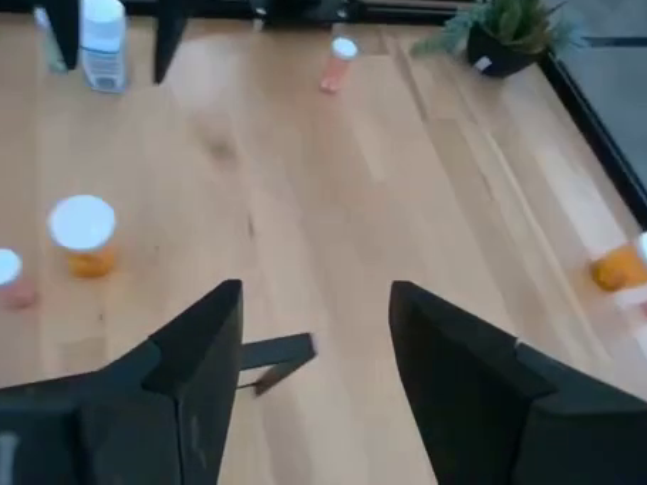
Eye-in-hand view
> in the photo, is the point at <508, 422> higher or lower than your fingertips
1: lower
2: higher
1
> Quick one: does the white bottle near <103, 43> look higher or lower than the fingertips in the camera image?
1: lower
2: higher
2
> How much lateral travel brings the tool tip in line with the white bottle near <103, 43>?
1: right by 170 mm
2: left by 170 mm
2
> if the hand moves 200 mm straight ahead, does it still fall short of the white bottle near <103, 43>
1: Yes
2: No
1
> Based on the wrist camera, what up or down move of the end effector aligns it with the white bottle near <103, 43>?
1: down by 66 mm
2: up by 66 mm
2
